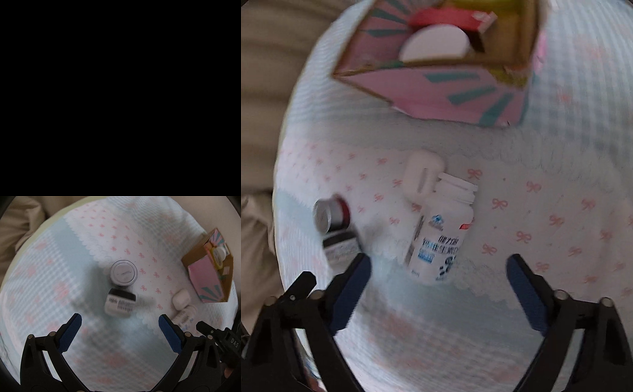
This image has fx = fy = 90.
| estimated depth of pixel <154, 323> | 19.7cm. |
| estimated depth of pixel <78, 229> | 21.9cm. |
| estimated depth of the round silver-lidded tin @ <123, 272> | 17.1cm. |
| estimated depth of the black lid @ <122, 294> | 15.7cm. |
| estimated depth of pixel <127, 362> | 17.5cm. |
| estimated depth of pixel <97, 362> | 16.9cm. |
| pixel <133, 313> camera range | 19.8cm. |
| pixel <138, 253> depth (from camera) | 21.8cm. |
